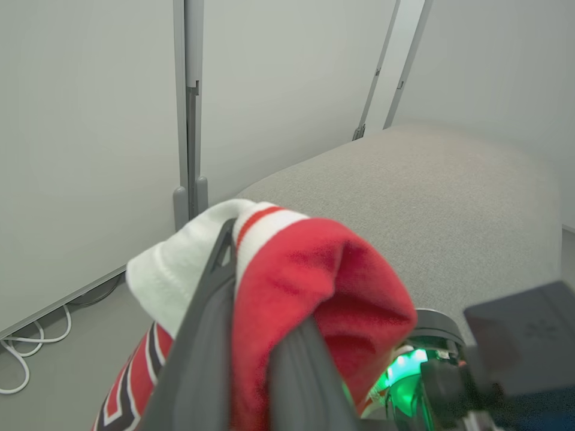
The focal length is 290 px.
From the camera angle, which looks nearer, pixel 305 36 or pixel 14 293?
pixel 14 293

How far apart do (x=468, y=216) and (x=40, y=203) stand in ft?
2.559

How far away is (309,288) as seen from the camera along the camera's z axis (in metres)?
0.065

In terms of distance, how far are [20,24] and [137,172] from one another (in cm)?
32.3

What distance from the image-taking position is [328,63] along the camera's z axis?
1049mm

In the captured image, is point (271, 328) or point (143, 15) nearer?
point (271, 328)

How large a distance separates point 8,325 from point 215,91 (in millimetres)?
685

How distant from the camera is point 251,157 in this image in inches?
37.30

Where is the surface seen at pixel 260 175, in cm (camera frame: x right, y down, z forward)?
(-9.8, -14.6, 104.1)

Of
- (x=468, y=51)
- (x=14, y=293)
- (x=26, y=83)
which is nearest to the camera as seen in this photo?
(x=26, y=83)

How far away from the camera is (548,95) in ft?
3.486

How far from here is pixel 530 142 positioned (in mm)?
1149

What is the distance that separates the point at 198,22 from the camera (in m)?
0.578

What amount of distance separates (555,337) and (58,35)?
606 mm

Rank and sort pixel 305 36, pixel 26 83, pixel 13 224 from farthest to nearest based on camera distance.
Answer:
pixel 305 36
pixel 13 224
pixel 26 83

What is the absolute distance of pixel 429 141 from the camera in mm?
916

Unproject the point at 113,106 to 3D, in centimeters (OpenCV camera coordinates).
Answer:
(-32.9, -20.8, 51.0)

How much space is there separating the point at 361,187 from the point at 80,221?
57.8 cm

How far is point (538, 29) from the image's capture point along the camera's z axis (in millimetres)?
1010

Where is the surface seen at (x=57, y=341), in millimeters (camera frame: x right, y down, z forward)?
(-512, 285, 593)

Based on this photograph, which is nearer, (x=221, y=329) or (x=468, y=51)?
(x=221, y=329)

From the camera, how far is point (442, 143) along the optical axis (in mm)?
910

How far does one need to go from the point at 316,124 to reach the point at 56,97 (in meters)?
0.928
